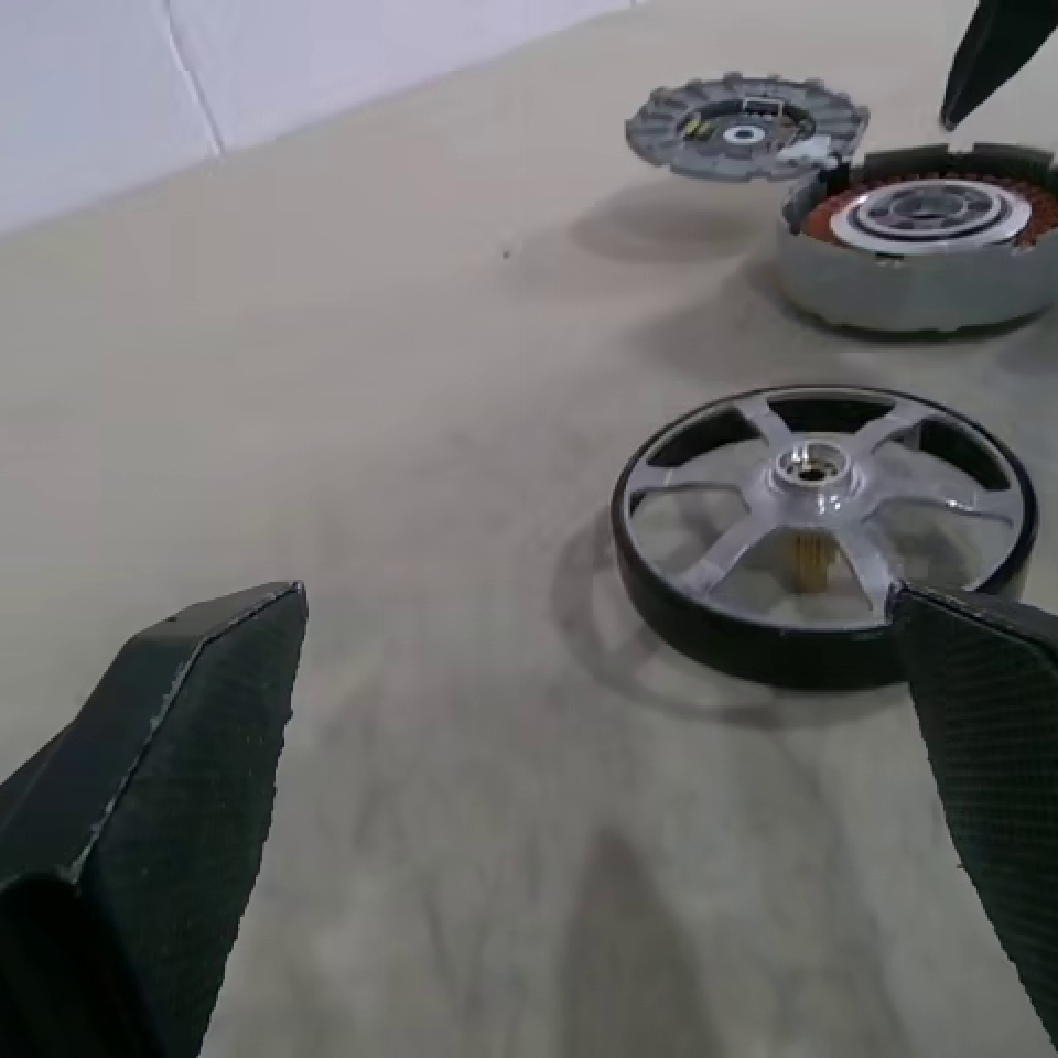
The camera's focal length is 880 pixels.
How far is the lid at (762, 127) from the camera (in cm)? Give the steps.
Real span: about 8.9 cm
Endpoints: (627, 127), (865, 127)
Span in the image = 865 - 627 = 238 px
Distance = focal length * real span / span in the image = 880 * 8.9 / 238 = 32.9 cm
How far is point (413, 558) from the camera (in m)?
0.231
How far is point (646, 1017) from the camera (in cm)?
13.3
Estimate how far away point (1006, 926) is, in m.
0.081
